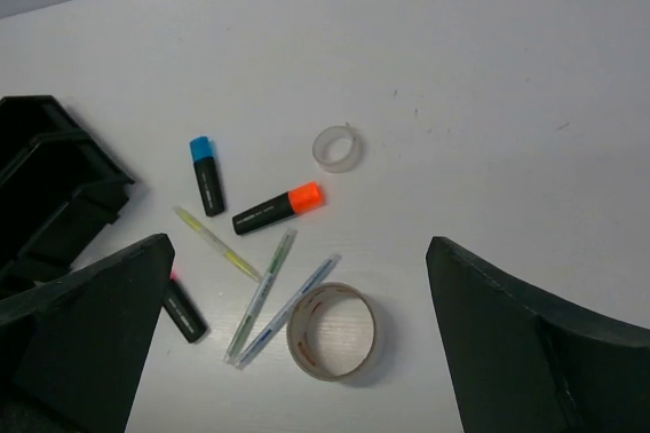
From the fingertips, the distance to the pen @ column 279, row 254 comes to thirty-four centimetres.
